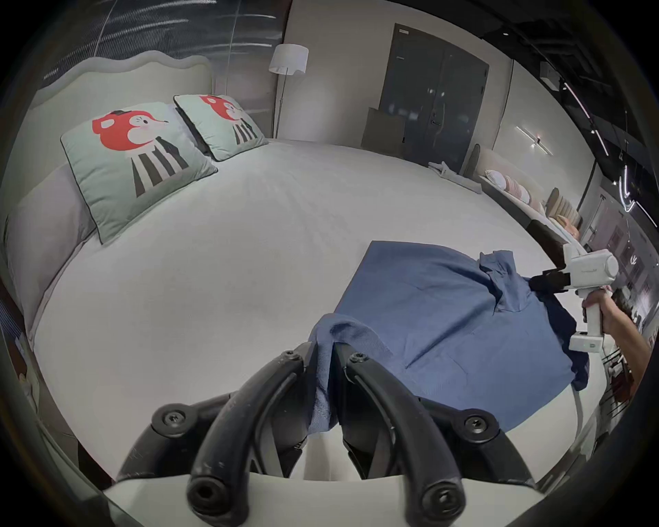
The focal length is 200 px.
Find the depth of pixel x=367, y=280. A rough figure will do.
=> I'd say 10 inches.
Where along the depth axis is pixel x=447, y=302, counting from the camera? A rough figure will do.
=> The camera is 9 inches from pixel x=447, y=302.
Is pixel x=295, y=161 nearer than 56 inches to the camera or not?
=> Yes
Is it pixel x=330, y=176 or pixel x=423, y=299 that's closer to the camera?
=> pixel x=423, y=299
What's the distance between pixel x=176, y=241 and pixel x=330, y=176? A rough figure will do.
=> Estimated: 18 inches.
